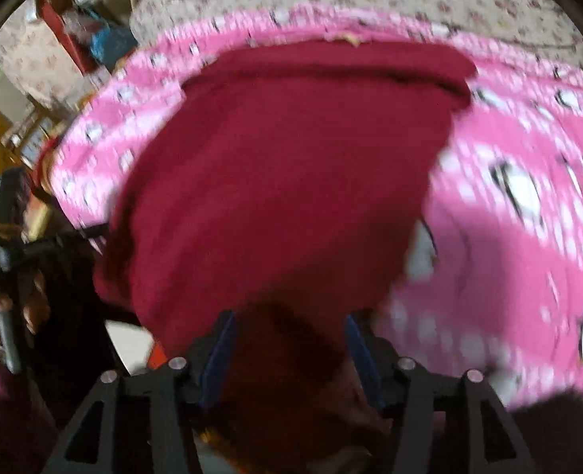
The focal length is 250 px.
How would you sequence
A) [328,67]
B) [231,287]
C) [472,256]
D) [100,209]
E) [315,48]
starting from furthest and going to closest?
[100,209], [315,48], [328,67], [231,287], [472,256]

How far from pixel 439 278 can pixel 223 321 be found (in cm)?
12.0

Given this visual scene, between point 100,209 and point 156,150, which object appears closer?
point 156,150

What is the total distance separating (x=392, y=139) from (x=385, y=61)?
0.352ft

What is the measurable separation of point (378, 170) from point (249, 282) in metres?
0.12

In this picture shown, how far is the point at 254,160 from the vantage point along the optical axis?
0.19 metres

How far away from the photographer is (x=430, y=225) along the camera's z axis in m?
0.14

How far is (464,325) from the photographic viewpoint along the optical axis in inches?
4.35

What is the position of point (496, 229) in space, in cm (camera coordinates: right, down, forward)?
(13.4, -0.8, 11.8)

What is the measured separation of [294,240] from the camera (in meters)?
0.16

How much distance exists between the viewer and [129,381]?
2.34 inches

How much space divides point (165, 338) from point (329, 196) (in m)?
0.17

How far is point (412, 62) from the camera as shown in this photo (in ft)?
0.56

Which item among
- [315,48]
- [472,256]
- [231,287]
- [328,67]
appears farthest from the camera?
[315,48]

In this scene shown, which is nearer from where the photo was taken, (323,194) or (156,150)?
(323,194)

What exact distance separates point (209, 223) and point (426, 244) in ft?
0.50

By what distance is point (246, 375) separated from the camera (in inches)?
5.48

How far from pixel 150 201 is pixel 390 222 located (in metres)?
0.21

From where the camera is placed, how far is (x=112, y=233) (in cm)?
21.8

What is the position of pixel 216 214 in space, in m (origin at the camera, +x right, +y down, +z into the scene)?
(-0.057, -0.017, 0.179)

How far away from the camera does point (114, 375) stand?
0.06 m

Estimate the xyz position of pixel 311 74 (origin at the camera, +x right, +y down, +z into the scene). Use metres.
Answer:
(0.023, -0.185, 0.233)

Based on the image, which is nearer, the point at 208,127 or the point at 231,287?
the point at 231,287
